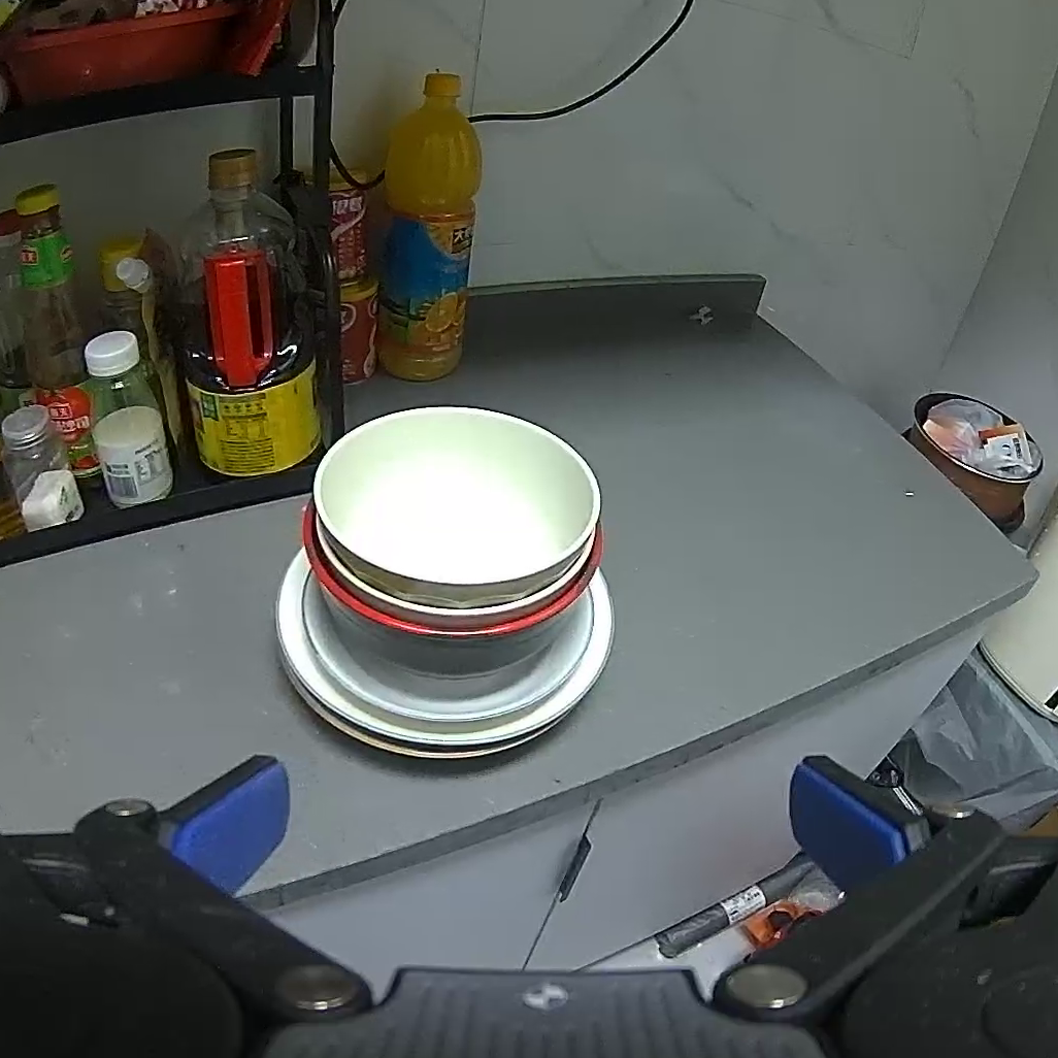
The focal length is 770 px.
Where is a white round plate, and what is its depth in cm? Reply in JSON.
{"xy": [305, 671], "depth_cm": 40.4}
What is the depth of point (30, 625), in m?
0.441
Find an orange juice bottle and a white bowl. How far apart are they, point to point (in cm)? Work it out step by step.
Orange juice bottle: at (432, 173), depth ≈ 55.0 cm
White bowl: at (443, 508), depth ≈ 42.4 cm
Gap across the image ≈ 28.8 cm
Depth gap = 55.0 - 42.4 = 12.6 cm
Total distance = √(gap across the image² + depth gap²) = √(28.8² + 12.6²) = 31.4 cm
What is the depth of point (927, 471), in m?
0.722
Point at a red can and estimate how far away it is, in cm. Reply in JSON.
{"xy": [363, 289], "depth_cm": 61.9}
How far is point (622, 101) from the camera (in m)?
0.649
